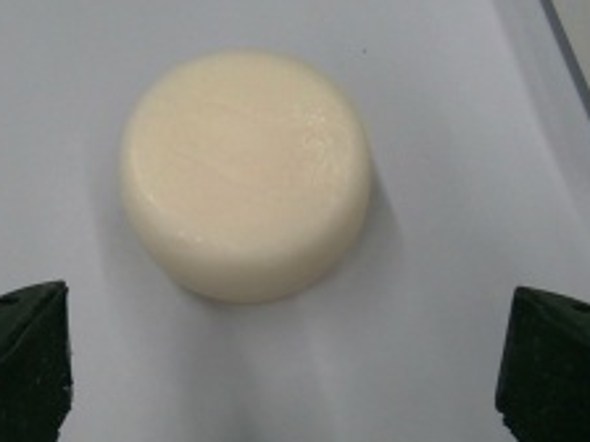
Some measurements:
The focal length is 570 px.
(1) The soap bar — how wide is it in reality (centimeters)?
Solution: 6.1 cm.
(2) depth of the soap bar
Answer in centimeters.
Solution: 13.7 cm.
